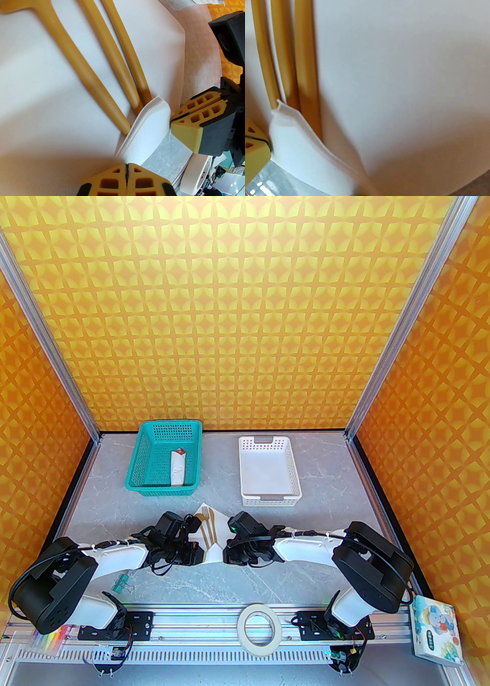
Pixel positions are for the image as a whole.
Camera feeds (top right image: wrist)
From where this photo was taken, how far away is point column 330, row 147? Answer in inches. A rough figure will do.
4
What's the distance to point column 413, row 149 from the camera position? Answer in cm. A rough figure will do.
7
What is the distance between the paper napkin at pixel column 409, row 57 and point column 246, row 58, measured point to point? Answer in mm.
111
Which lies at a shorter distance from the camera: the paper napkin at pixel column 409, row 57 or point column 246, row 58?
paper napkin at pixel column 409, row 57
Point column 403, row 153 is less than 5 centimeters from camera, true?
no
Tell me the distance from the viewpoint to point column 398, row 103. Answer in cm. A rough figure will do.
7
